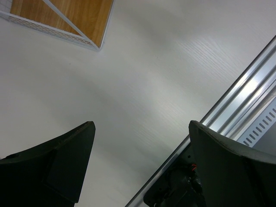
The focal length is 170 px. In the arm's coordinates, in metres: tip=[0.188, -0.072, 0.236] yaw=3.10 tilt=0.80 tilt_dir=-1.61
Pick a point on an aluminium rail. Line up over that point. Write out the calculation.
Aluminium rail: pixel (241, 99)
Where the gripper would land: (142, 105)
Gap right in the image ≈ 0.222 m
Gap up in the image ≈ 0.012 m
Image right, in the arm's axes = (cos(yaw), sin(yaw)) = (cos(3.10), sin(3.10)) = (-0.999, 0.042)
Image up, in the arm's axes = (-sin(yaw), cos(yaw)) = (-0.042, -0.999)
Move = gap right · image right + gap up · image up = 0.222 · (-0.999, 0.042) + 0.012 · (-0.042, -0.999) = (-0.222, -0.003) m
Target = tip + move = (0.188, -0.072) + (-0.222, -0.003) = (-0.034, -0.075) m
Distance to move = √((-0.222)² + (-0.003)²) = 0.222 m
Already lined up (within 0.02 m)? 0.222 ≥ 0.02, so no
